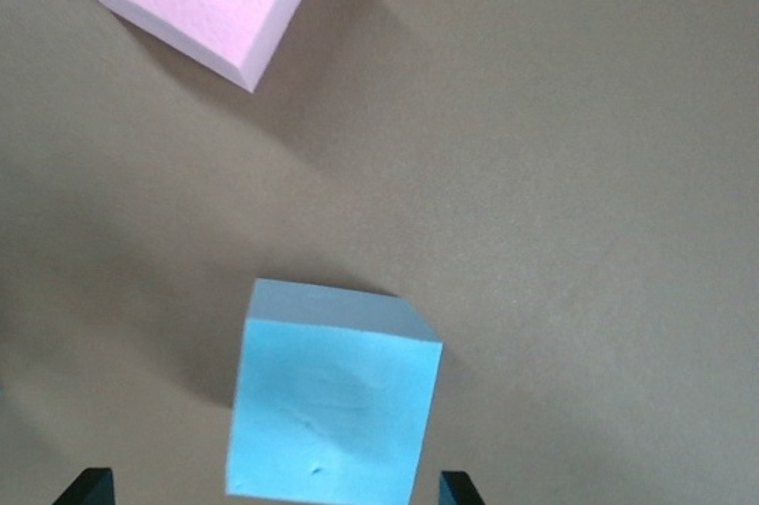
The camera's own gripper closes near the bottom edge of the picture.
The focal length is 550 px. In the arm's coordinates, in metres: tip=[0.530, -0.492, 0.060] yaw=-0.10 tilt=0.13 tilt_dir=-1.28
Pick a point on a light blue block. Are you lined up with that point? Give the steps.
Light blue block: at (339, 365)
Spot straight below the gripper: (276, 499)
Gap right in the picture ≈ 0.020 m
Gap up in the picture ≈ 0.042 m
Picture right, in the arm's axes = (cos(yaw), sin(yaw)) = (cos(-0.10), sin(-0.10)) = (0.995, -0.100)
Picture up, in the arm's axes = (-sin(yaw), cos(yaw)) = (0.100, 0.995)
Move = gap right * picture right + gap up * picture up = 0.020 * (0.995, -0.100) + 0.042 * (0.100, 0.995) = (0.024, 0.040) m
Target = tip + move = (0.530, -0.492) + (0.024, 0.040) = (0.554, -0.452) m
Length of the move = sqrt(0.024^2 + 0.040^2) = 0.047 m
Lined up (within 0.02 m)? 0.047 >= 0.02, so no
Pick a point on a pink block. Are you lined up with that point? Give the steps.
Pink block: at (219, 3)
Spot straight below the gripper: (276, 499)
Gap right in the picture ≈ -0.009 m
Gap up in the picture ≈ 0.140 m
Picture right, in the arm's axes = (cos(yaw), sin(yaw)) = (cos(-0.10), sin(-0.10)) = (0.995, -0.100)
Picture up, in the arm's axes = (-sin(yaw), cos(yaw)) = (0.100, 0.995)
Move = gap right * picture right + gap up * picture up = -0.009 * (0.995, -0.100) + 0.140 * (0.100, 0.995) = (0.005, 0.140) m
Target = tip + move = (0.530, -0.492) + (0.005, 0.140) = (0.535, -0.352) m
Length of the move = sqrt(0.005^2 + 0.140^2) = 0.140 m
Lined up (within 0.02 m)? 0.140 >= 0.02, so no
